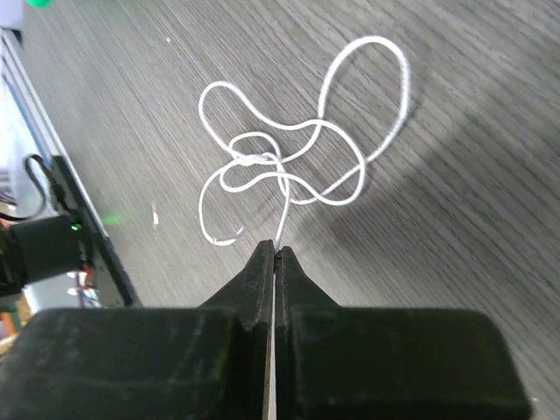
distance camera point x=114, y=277 0.331 m
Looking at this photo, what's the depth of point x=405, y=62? 0.114 m
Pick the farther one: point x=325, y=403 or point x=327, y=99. Point x=327, y=99
